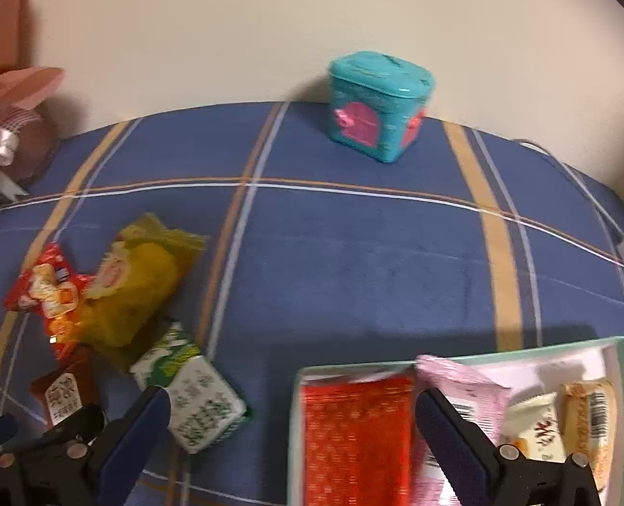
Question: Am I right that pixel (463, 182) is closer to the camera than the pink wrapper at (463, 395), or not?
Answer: Nope

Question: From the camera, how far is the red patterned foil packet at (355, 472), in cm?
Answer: 10.7 centimeters

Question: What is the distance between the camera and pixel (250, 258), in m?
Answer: 0.197 meters

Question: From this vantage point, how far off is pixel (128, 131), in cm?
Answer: 30.9 centimeters

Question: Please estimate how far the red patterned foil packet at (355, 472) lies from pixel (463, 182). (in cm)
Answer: 25.0 centimeters

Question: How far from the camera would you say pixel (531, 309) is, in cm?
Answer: 17.8 centimeters

